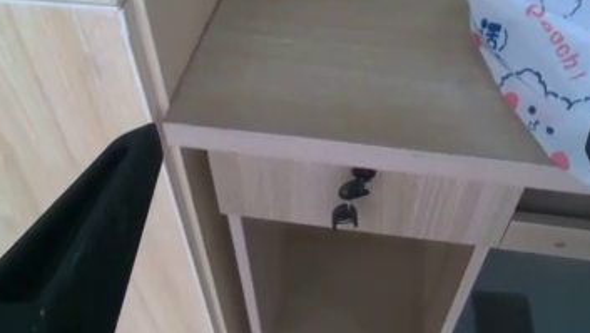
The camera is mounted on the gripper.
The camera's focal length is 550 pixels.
<question>Estimate the distance from the camera to the spot at (537, 128). Use a full sentence.</question>
<answer>The spot at (537, 128) lies at roughly 45.2 cm from the camera.</answer>
<question>Please compare the spot at (323, 218) and the spot at (181, 122) and say which is nearer to the camera. Use a full sentence.</question>
<answer>For the spot at (323, 218) versus the spot at (181, 122), closer to the camera is the spot at (181, 122).</answer>
<question>Estimate depth: the keyed drawer at (355, 193). Use a full sentence.</question>
<answer>Looking through the camera, the keyed drawer at (355, 193) is about 50.1 cm away.</answer>
<question>For the log: distance between the spot at (323, 218) and the keyed drawer at (355, 193)? Use a full sentence.</question>
<answer>The Euclidean distance from the spot at (323, 218) to the keyed drawer at (355, 193) measures 7.4 cm.</answer>
<question>For this image, determine the depth of the spot at (554, 161). Use a full sentence.</question>
<answer>In camera coordinates, the spot at (554, 161) has a depth of 44.1 cm.</answer>
<question>Roughly how far is the spot at (554, 161) from the spot at (203, 327) in the actual scene? Use a full sentence.</question>
<answer>The actual distance between the spot at (554, 161) and the spot at (203, 327) is close to 54.5 cm.</answer>
